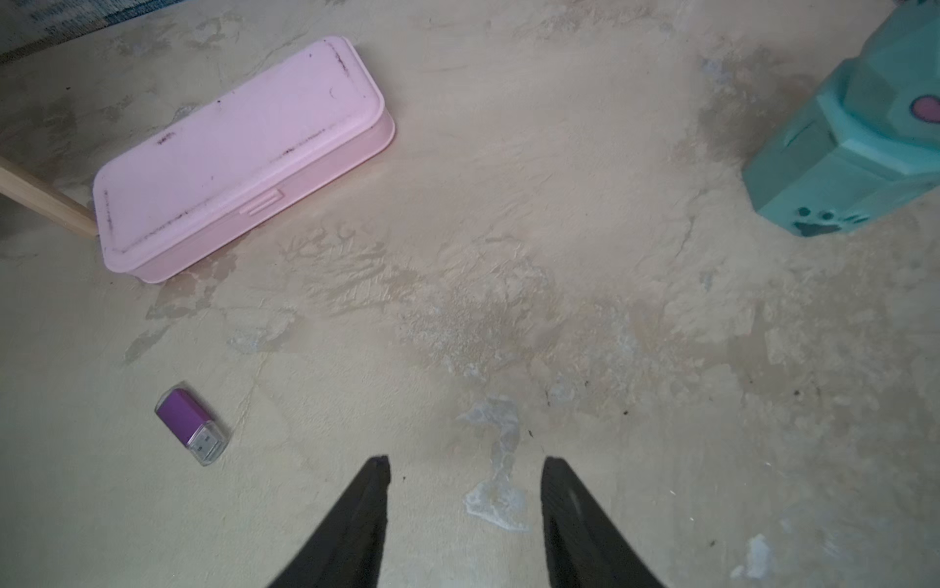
- fingertip distance (the purple flash drive at <181, 413>): 195 millimeters.
